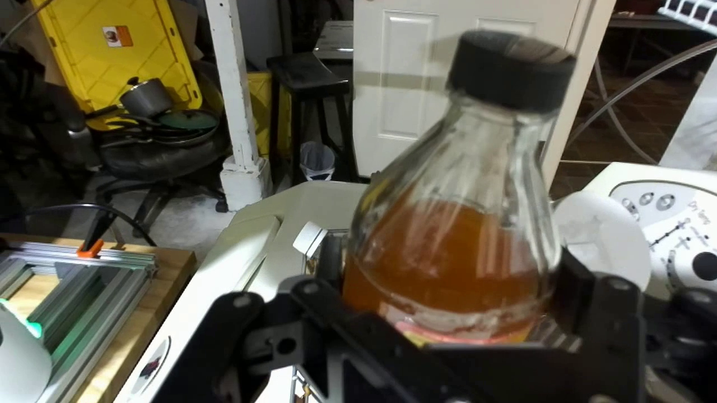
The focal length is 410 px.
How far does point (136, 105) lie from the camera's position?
169.8cm

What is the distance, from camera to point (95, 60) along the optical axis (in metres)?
1.667

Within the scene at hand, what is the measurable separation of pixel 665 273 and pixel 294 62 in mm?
1718

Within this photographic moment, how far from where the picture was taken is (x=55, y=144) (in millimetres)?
2299

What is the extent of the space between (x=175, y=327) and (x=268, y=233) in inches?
6.78

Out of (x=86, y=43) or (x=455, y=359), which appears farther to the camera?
(x=86, y=43)

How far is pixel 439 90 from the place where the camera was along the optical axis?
172.6cm

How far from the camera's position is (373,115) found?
1.858 metres

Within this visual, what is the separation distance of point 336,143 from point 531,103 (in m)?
2.071

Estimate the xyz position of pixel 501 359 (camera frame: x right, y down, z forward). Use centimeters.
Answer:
(3.1, 3.5, 9.2)

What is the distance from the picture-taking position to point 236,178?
6.452 feet

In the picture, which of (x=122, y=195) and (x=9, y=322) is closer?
(x=9, y=322)

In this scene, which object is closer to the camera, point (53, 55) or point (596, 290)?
point (596, 290)

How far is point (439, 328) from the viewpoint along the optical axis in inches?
5.17

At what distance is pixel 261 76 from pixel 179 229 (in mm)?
975

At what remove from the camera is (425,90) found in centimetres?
173.8

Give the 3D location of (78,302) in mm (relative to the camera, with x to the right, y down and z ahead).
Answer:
(-415, 144, 602)

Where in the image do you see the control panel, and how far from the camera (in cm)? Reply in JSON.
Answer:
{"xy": [674, 235], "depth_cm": 43.5}
